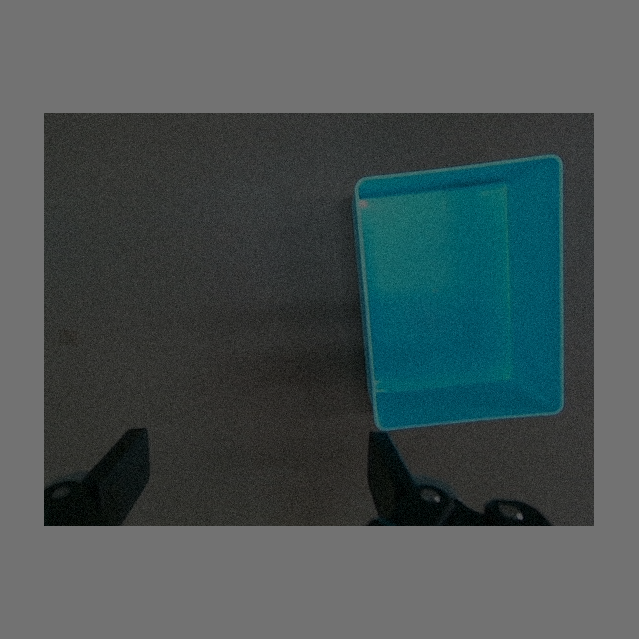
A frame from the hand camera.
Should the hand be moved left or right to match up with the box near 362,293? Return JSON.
{"result": "right"}

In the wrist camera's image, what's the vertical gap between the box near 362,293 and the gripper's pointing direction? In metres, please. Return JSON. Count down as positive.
{"down_m": -0.036}

